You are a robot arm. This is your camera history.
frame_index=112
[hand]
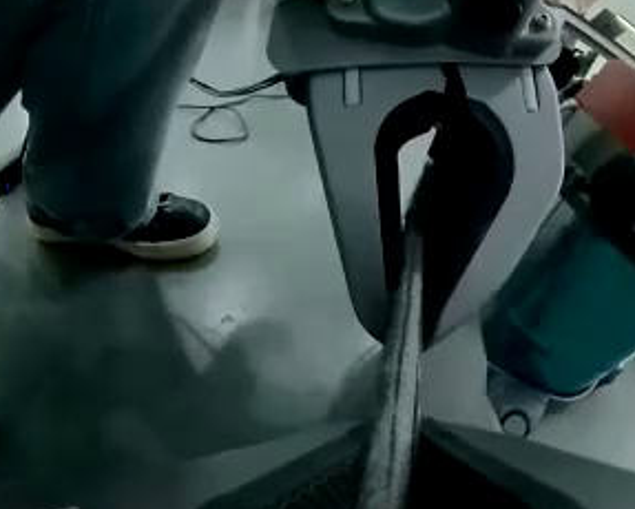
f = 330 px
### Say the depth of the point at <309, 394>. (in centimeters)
38.2

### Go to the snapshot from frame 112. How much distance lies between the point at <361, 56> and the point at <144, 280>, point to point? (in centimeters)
43.0

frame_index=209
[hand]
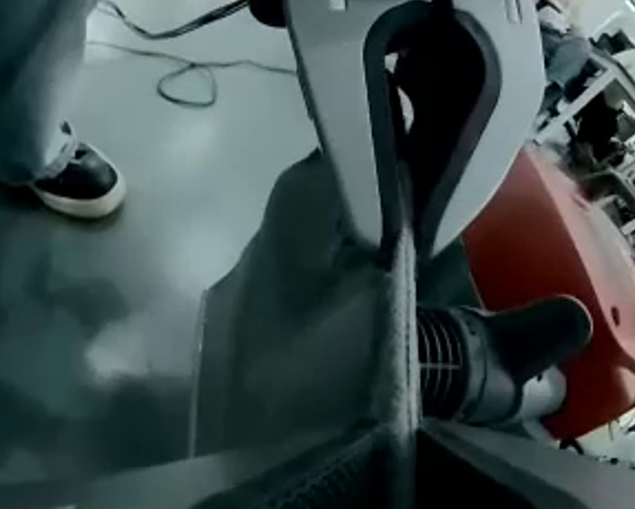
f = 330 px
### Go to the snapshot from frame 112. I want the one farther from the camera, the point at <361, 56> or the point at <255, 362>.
point at <255, 362>

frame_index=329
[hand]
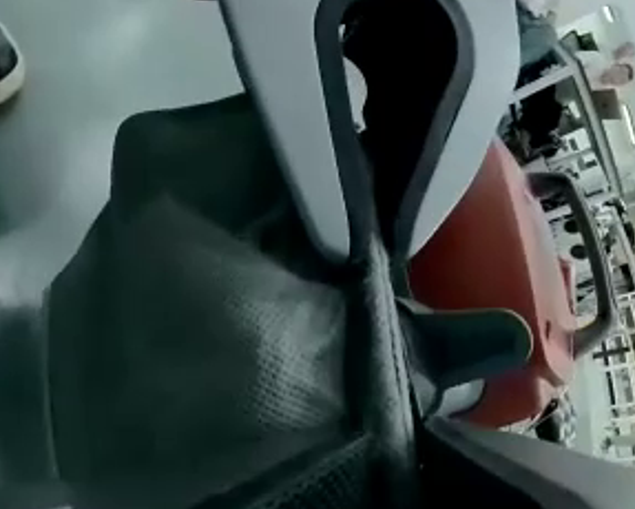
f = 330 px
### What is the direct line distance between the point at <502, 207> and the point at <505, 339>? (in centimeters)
7.2

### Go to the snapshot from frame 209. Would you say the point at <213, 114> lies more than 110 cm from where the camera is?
No

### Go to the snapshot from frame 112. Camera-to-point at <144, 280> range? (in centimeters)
44.4

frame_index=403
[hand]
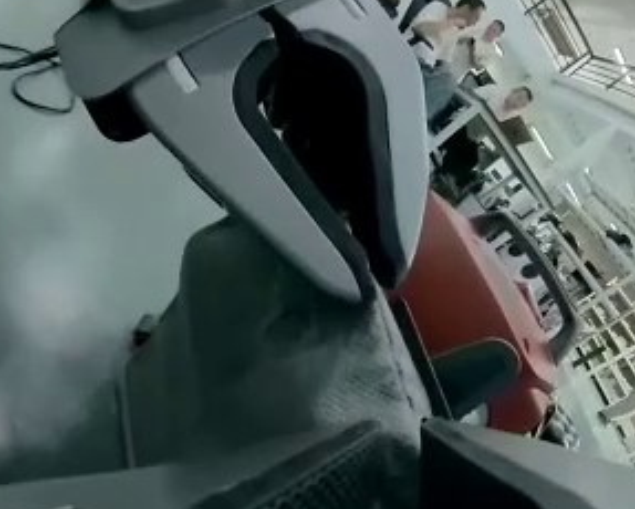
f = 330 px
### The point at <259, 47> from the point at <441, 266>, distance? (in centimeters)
13.9

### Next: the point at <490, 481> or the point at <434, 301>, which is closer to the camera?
point at <490, 481>

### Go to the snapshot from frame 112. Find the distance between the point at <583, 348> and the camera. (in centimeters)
26.8

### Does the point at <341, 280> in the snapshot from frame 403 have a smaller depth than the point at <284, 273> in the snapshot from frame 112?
Yes

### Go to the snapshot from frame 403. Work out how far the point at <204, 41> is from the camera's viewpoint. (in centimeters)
9.1

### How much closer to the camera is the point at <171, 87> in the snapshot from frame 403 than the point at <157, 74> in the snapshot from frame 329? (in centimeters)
40.2

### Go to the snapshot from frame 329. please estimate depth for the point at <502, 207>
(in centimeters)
15.0

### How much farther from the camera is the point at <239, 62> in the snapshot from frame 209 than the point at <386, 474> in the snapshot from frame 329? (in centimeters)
70.6

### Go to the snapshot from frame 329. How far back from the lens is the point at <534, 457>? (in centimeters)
6.4

